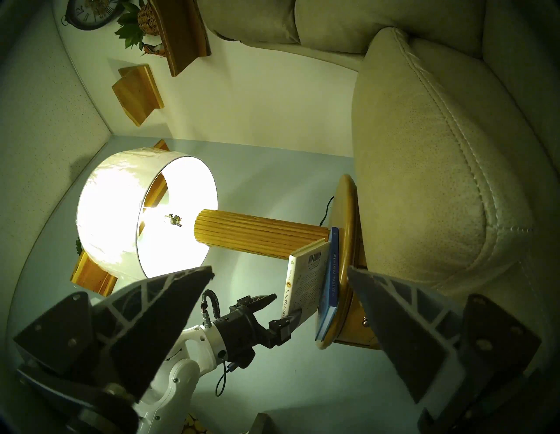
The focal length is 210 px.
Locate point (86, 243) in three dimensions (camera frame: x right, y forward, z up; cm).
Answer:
(-56.2, 54.5, -9.1)

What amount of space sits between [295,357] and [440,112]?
35.27 inches

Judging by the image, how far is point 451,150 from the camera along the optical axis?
117 mm

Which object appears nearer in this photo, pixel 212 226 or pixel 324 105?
pixel 212 226

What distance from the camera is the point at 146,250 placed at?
1051 millimetres

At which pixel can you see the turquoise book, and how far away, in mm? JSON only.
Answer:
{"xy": [331, 273], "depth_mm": 393}

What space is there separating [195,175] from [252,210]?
1.361 ft

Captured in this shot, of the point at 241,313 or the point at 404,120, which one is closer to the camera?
the point at 404,120

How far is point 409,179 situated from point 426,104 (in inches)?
2.43

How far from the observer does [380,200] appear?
0.664 ft

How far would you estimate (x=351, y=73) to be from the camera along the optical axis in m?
0.934

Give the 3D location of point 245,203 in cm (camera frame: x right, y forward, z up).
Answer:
(-18.1, 120.4, 5.4)

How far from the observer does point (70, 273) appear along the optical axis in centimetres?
97.8

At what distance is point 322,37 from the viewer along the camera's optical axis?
1.370 feet

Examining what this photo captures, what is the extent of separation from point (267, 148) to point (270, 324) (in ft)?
4.138

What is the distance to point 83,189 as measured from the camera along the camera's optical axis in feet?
1.779

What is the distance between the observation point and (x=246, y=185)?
4.194 feet
